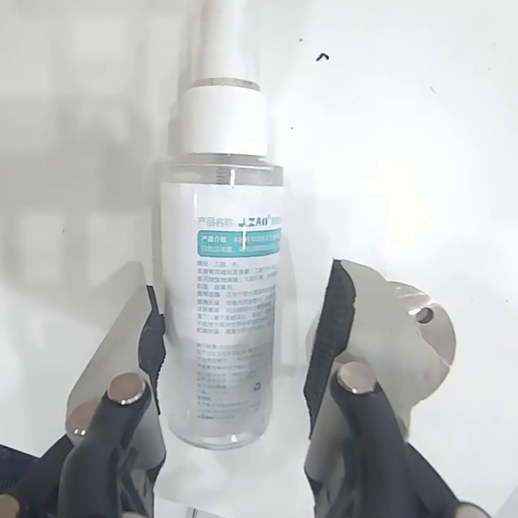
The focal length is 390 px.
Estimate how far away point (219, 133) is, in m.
0.10
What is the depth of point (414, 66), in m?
0.13
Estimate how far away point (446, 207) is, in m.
0.14
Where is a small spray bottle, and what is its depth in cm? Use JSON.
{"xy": [223, 190], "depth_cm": 10.0}
